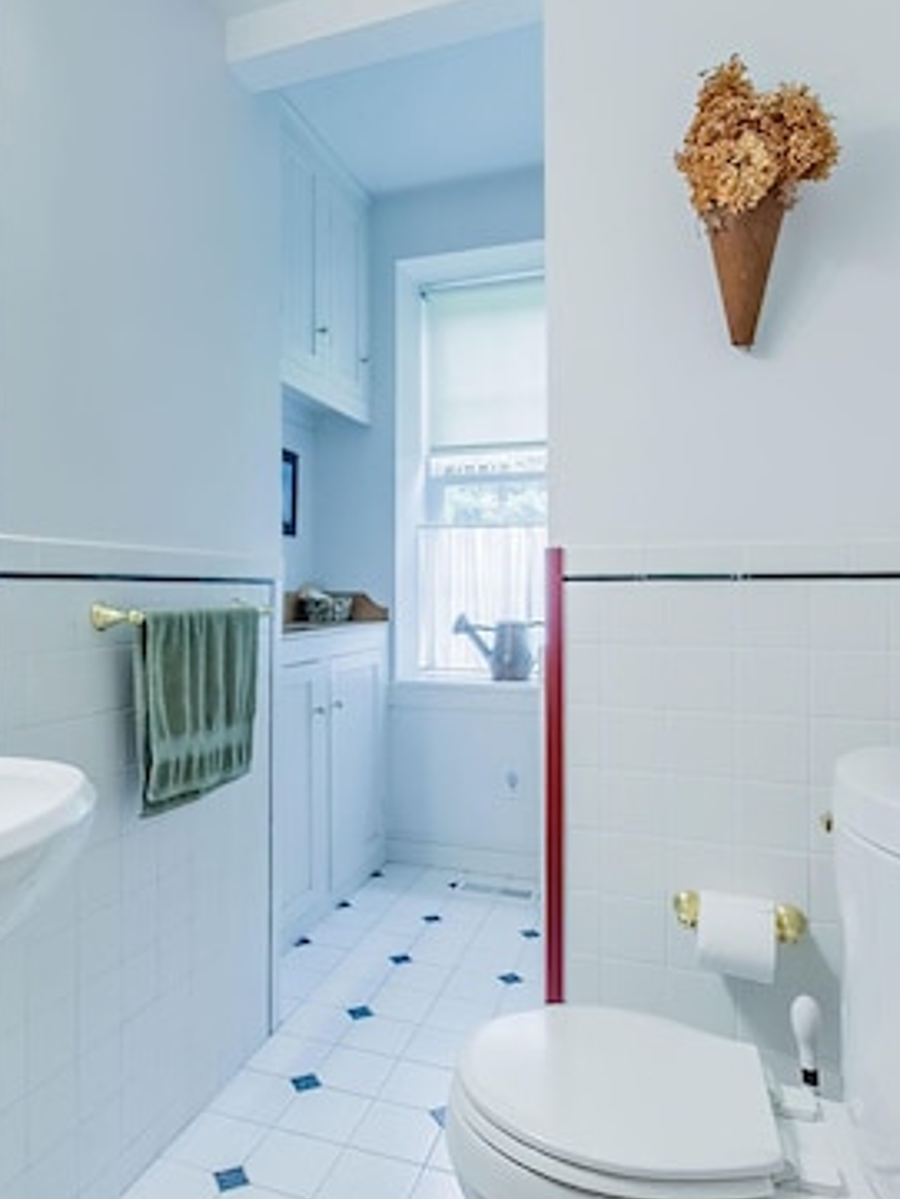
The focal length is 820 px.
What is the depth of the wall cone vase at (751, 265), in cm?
130.6
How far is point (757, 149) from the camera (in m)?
1.250
